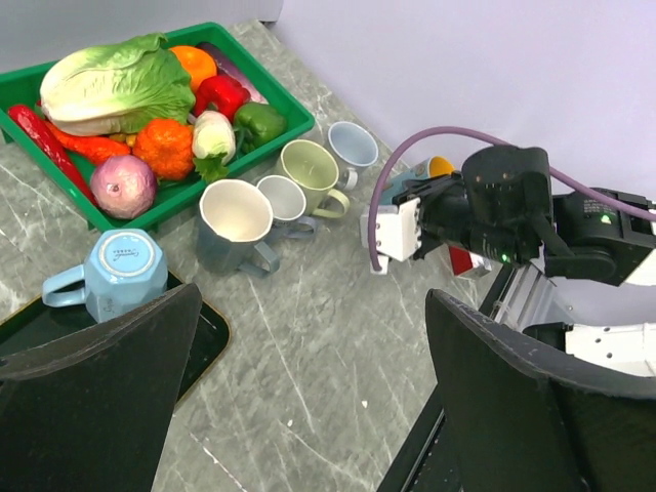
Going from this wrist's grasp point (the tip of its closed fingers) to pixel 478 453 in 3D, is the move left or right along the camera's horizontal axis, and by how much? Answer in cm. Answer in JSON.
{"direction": "right", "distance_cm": 4.3}

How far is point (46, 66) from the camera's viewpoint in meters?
0.492

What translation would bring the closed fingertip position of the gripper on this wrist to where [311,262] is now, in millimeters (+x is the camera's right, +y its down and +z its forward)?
(-17, 3, 446)

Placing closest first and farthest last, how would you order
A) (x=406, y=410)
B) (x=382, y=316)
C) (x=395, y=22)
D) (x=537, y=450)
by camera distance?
(x=537, y=450) < (x=406, y=410) < (x=382, y=316) < (x=395, y=22)

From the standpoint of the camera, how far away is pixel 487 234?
398mm

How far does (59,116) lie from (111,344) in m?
0.489

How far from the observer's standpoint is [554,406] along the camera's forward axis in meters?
0.064

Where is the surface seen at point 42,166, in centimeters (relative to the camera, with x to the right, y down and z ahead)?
(-31.2, -9.0, 43.6)

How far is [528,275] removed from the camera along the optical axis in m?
0.794

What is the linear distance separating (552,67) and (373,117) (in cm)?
33.7

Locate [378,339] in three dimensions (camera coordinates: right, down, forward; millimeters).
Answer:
(76, 132, 583)

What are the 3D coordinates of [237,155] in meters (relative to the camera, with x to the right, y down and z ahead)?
(-0.135, -0.141, 0.606)

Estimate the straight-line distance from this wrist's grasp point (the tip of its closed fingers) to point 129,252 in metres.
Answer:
0.292

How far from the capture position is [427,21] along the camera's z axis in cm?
67.7

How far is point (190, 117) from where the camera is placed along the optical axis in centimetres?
60.3

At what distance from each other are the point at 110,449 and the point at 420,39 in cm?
76.7

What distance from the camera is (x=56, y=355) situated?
8.2 centimetres

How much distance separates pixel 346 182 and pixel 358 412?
319 mm

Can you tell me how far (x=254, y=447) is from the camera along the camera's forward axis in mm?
449

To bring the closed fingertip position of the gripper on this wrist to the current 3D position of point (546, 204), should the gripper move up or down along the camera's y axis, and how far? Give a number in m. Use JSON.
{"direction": "up", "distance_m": 0.056}

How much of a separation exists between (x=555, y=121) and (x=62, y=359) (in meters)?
0.751

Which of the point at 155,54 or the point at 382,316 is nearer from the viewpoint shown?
the point at 155,54

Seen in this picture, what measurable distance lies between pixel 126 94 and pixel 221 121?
0.116m

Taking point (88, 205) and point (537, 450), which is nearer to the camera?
point (537, 450)

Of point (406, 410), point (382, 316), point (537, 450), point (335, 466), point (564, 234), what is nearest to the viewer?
point (537, 450)

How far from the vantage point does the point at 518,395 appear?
0.250 feet

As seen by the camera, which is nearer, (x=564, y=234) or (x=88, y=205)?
(x=564, y=234)
